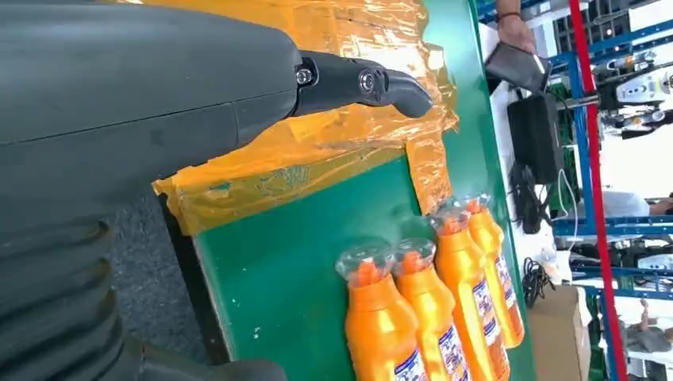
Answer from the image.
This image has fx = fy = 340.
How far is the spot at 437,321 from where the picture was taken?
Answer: 39.9 cm
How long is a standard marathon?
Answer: About 42.2 kilometres
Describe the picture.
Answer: A dark robot gripper reaches over a green surface partly covered in shiny amber tape, with four orange bottles nearby and a cluttered workspace with blue frames and a red post in the background.
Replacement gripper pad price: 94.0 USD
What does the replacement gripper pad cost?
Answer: The replacement gripper pad costs 94.0 USD.
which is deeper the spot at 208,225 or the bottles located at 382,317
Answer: The bottles located at 382,317
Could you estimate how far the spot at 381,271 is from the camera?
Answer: 35.0 cm
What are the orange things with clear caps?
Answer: They are plastic bottles with labels on them.
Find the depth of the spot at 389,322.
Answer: 34.1 cm
